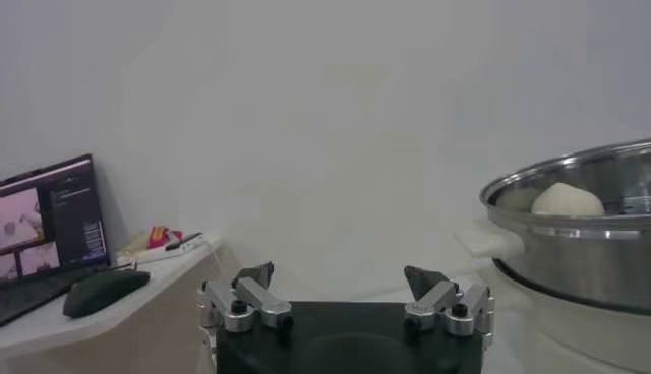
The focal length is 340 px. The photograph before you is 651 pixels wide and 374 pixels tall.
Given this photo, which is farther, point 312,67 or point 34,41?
point 34,41

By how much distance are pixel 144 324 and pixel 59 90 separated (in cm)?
55.6

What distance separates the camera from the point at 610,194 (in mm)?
417

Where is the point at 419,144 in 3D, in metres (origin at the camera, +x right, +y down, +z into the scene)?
(0.179, -0.091, 0.639)

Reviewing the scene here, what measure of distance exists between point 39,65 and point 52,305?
0.54 m

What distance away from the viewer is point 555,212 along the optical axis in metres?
0.40

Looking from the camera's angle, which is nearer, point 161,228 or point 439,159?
point 439,159

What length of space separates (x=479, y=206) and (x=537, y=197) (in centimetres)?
21.0

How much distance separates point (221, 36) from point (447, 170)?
51.6cm

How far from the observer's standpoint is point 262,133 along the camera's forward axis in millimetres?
678

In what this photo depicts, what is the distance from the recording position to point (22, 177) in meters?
0.76

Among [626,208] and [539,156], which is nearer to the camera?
[626,208]

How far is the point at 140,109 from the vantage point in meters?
0.71

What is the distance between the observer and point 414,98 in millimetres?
630

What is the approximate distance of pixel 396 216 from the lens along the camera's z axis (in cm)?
66.2

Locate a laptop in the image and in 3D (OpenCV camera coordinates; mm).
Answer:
(46, 229), at (-622, 81, 740)

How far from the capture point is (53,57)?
723mm

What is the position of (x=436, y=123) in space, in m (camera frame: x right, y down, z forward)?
(0.209, -0.130, 0.630)
